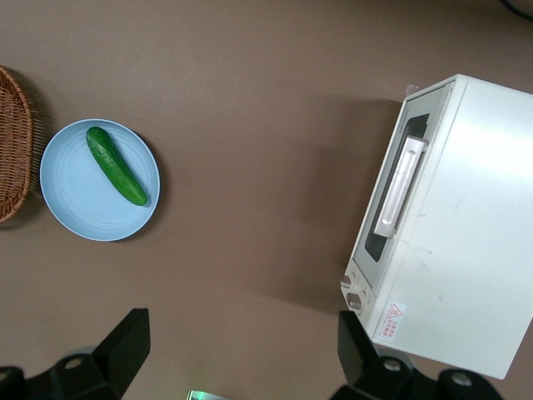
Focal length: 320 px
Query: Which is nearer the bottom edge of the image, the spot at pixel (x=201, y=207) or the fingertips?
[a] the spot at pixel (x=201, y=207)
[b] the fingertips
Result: b
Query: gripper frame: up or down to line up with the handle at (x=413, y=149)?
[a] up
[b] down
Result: a
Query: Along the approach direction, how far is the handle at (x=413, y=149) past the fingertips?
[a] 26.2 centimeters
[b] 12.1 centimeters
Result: a
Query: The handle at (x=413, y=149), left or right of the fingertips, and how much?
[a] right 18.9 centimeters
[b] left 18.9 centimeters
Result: a
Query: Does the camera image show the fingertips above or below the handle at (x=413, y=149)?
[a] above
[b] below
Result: b
